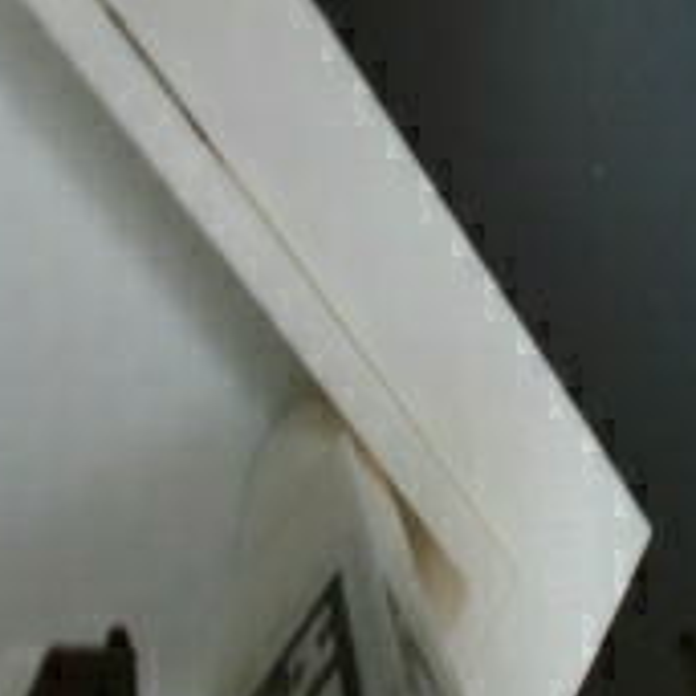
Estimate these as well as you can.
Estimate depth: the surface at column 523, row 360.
Around 0.115 m.
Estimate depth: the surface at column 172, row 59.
Around 0.099 m.
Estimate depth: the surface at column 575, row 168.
Around 0.142 m.
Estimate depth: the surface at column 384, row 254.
Around 0.108 m.
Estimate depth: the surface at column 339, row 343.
Around 0.109 m.
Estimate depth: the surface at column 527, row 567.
Around 0.121 m.
